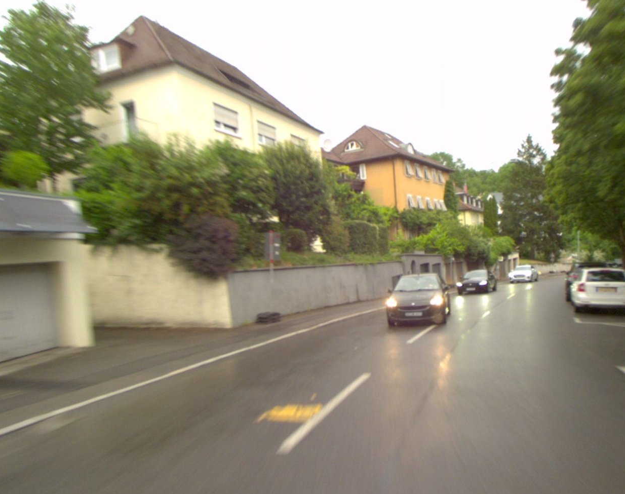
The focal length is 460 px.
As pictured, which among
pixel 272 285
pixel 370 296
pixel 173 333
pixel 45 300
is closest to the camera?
pixel 45 300

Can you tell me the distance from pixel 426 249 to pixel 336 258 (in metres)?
17.4

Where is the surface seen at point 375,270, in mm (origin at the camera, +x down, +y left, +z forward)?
(1350, -3645, 25634)

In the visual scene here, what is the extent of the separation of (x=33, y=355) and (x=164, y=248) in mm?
5116

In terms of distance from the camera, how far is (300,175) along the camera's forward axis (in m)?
18.2

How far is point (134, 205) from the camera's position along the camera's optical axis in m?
14.3

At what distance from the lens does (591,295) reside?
517 inches

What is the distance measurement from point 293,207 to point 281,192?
741 millimetres

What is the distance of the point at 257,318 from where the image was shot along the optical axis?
15.2 m

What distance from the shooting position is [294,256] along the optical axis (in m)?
18.8

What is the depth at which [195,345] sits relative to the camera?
1215cm

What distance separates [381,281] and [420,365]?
1824 centimetres

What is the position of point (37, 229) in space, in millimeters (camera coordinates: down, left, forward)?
(-321, 5494, 10045)

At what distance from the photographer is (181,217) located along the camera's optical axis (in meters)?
14.2

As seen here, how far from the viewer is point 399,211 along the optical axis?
42633 mm

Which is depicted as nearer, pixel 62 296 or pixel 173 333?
pixel 62 296

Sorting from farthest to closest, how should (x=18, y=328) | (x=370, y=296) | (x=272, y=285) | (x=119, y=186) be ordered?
(x=370, y=296), (x=119, y=186), (x=272, y=285), (x=18, y=328)

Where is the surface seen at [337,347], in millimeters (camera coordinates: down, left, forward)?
(2332, -633, 10584)

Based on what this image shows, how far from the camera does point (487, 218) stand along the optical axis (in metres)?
64.2

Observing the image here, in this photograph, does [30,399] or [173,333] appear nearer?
[30,399]

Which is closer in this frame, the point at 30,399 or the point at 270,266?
the point at 30,399

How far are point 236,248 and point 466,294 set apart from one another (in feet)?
52.3

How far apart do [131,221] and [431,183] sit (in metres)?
39.1
